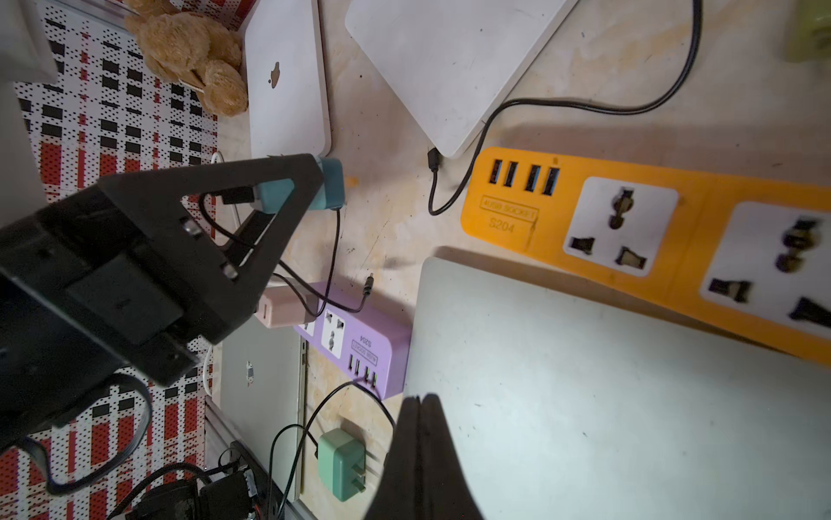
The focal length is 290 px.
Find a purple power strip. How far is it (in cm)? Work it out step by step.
Pixel: (365, 342)
Edge pixels: (341, 370), (379, 311)
Apparent span = √((379 − 341)² + (370 − 311)²) = 70 px
Actual span ≈ 5.9 cm
Distance from the camera = focal length × actual span / apparent span = 290 × 5.9 / 70 = 24.4 cm
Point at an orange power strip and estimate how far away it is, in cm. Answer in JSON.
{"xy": [711, 244], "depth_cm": 10.7}
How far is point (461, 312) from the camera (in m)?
0.199
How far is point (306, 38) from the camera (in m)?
0.355
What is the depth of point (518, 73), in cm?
17.9
